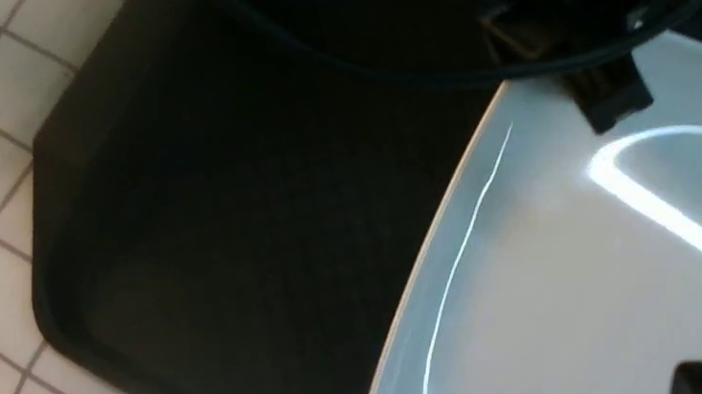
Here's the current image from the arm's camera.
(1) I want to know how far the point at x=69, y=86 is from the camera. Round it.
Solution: 38 centimetres
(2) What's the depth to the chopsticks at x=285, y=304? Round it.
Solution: not in view
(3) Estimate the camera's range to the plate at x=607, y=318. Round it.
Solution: 36 centimetres
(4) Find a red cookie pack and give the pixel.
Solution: red cookie pack not found
